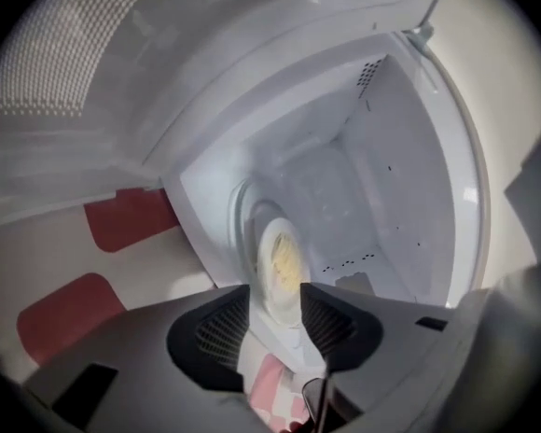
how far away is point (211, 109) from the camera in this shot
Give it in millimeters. around 61 mm
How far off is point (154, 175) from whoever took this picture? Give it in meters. around 0.090 m
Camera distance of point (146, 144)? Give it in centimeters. around 5.9 cm
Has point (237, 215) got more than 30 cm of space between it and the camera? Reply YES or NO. NO
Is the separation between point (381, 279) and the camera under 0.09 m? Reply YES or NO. NO
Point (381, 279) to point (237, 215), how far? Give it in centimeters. around 28.5 cm
